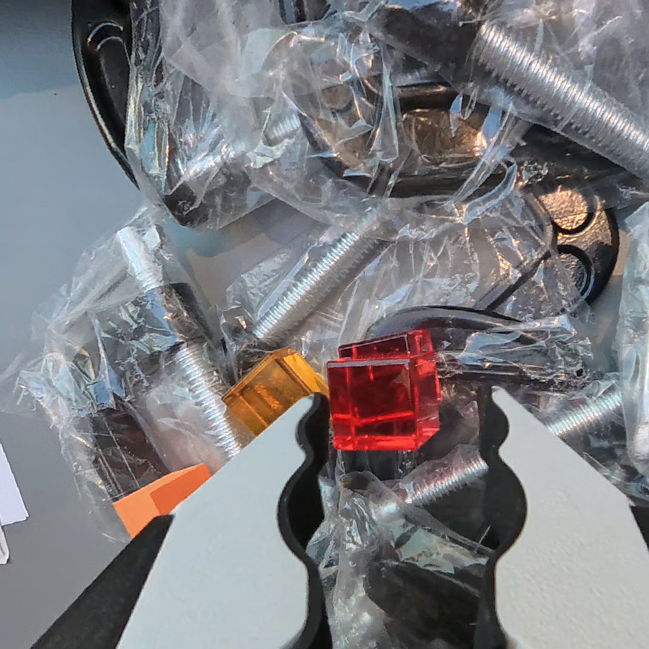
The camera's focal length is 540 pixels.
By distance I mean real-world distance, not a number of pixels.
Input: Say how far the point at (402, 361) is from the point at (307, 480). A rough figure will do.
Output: About 6 centimetres.
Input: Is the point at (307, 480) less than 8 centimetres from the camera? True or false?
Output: False.
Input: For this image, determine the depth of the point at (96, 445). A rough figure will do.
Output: About 22 centimetres.
